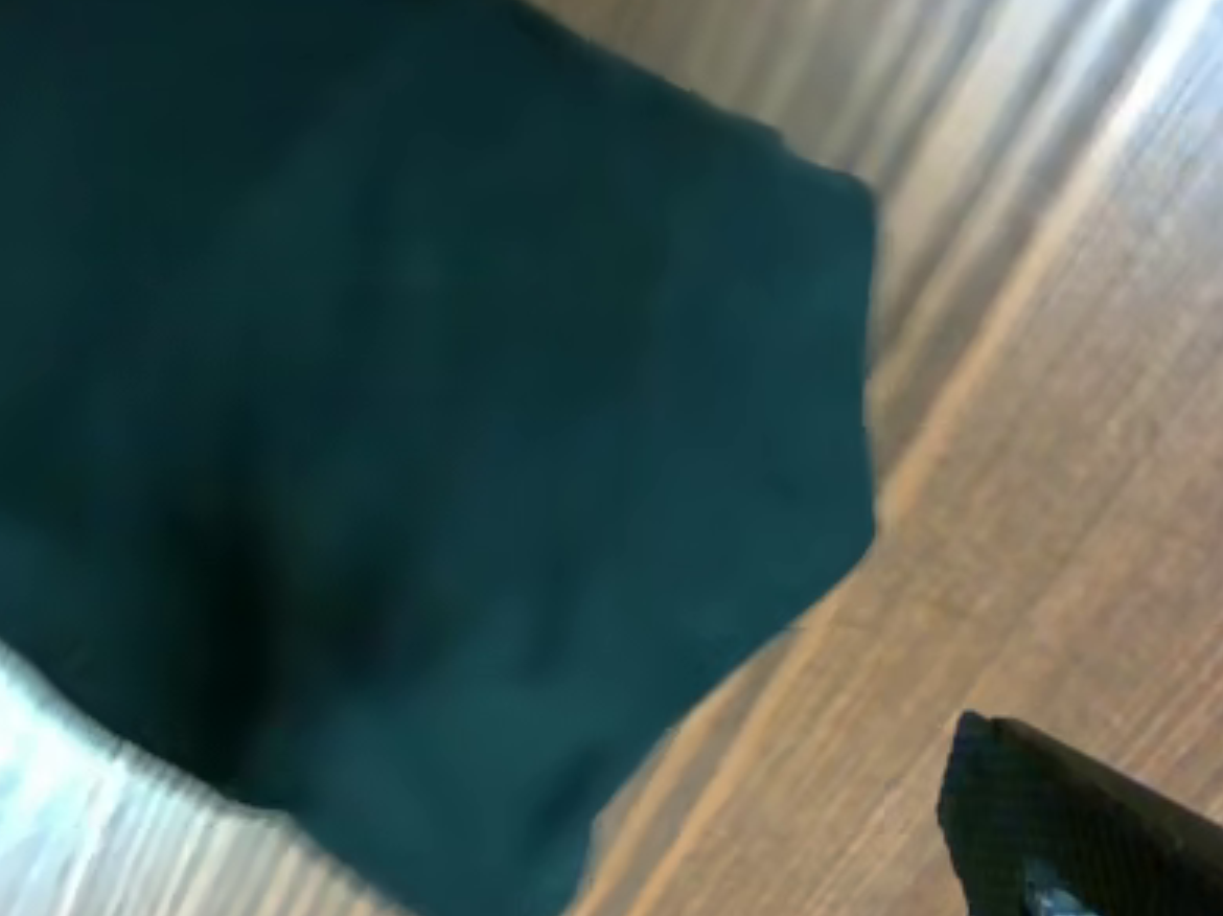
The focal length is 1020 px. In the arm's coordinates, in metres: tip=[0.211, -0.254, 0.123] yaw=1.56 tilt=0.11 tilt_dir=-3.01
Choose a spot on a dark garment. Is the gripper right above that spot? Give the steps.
Dark garment: at (208, 296)
Spot straight below the gripper: (489, 444)
Offset right in the picture: about -0.045 m
Offset up in the picture: about 0.025 m
Picture right, in the arm's axes = (cos(yaw), sin(yaw)) = (cos(1.56), sin(1.56)) = (0.011, 1.000)
Picture up, in the arm's axes = (-sin(yaw), cos(yaw)) = (-1.000, 0.011)
Move = offset right * picture right + offset up * picture up = -0.045 * (0.011, 1.000) + 0.025 * (-1.000, 0.011) = (-0.025, -0.045) m
Goal = tip + move = (0.211, -0.254) + (-0.025, -0.045) = (0.186, -0.299) m
Length of the move = sqrt((-0.025)^2 + (-0.045)^2) = 0.051 m
Lined up (within 0.02 m)? 0.051 >= 0.02, so no
